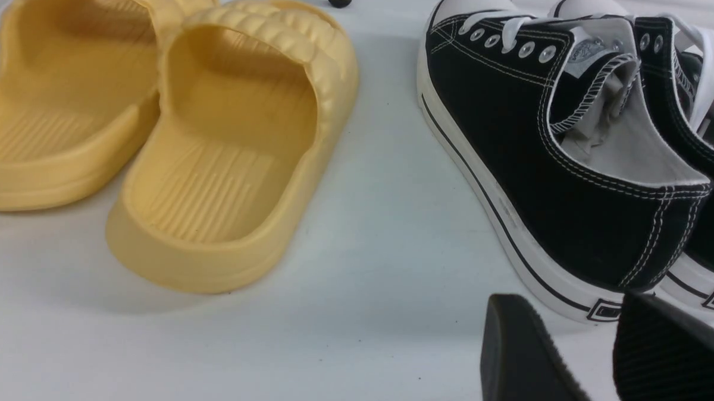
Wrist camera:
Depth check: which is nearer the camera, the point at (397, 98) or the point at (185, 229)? the point at (185, 229)
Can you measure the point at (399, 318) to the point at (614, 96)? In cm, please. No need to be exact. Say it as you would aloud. sixteen centimetres
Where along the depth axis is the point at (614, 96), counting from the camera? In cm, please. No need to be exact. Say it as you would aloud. twenty-seven centimetres
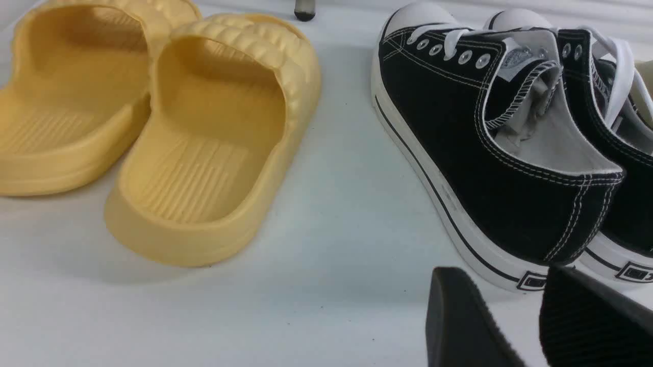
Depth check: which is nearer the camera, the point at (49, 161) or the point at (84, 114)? the point at (49, 161)
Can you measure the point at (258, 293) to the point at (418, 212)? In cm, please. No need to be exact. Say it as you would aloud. eleven centimetres
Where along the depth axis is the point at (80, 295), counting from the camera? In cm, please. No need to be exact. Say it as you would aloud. twenty-three centimetres
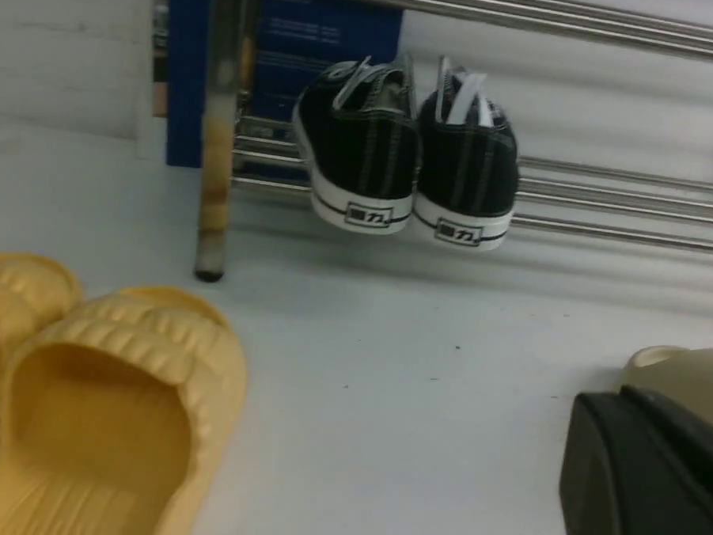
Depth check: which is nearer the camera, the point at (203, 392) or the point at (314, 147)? the point at (203, 392)
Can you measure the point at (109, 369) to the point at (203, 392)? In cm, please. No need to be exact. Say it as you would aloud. eight centimetres
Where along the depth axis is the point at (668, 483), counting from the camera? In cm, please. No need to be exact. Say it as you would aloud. nine centimetres
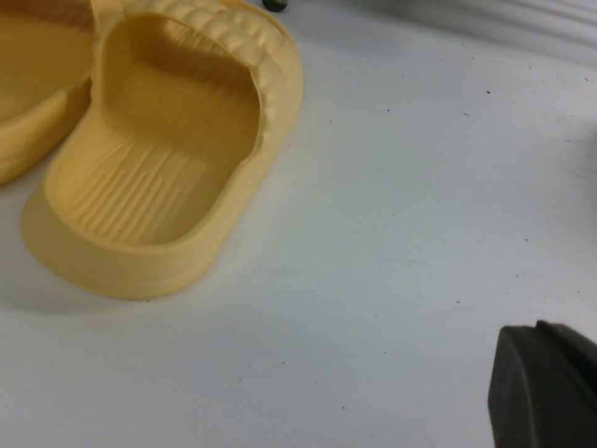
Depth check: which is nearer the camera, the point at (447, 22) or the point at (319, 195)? the point at (319, 195)
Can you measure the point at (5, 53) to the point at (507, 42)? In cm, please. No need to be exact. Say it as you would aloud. forty-one centimetres
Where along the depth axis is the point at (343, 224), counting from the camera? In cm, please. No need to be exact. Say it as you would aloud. thirty centimetres
